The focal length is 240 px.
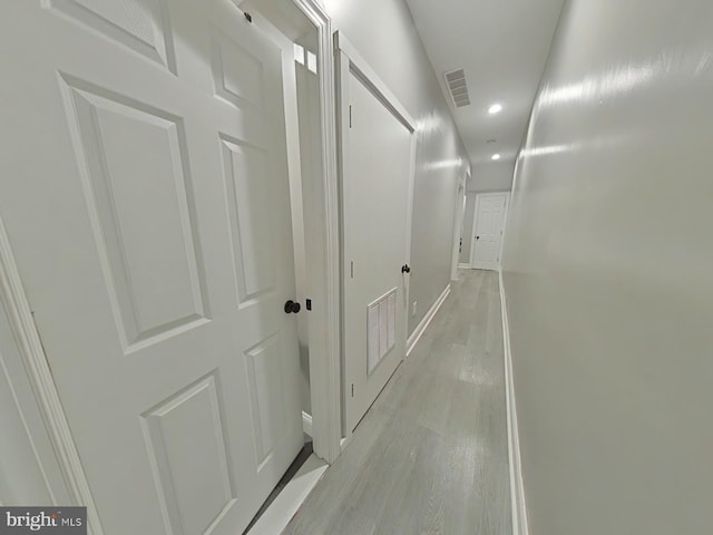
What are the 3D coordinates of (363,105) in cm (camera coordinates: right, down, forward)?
(4, -87, 127)

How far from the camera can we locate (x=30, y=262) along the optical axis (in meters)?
0.46

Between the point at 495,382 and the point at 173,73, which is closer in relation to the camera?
the point at 173,73

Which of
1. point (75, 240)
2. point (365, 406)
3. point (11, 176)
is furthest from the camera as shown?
point (365, 406)

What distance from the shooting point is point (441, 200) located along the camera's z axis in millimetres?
3191

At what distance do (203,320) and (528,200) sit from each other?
116 inches

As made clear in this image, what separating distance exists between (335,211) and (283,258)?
329 millimetres

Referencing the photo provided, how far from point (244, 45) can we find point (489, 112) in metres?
3.68

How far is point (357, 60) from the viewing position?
113 centimetres

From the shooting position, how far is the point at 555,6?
1.72 meters

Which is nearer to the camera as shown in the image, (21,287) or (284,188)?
(21,287)

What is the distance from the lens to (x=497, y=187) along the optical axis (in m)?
6.25

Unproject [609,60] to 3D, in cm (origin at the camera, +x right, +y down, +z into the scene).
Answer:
(76, -62, 71)

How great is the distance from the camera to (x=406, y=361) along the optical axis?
229 cm

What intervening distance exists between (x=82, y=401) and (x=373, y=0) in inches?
79.7

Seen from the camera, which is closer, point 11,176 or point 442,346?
point 11,176

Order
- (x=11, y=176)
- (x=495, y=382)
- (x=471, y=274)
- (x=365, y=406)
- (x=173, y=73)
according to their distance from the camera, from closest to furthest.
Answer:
(x=11, y=176) < (x=173, y=73) < (x=365, y=406) < (x=495, y=382) < (x=471, y=274)

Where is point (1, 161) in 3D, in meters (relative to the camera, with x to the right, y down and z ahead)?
(-0.63, -0.19, 0.42)

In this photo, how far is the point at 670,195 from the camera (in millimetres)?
392

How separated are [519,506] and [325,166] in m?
1.77

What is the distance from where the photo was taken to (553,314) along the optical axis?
999 millimetres

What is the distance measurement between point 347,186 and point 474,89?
275 cm

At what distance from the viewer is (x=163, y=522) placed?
2.35ft
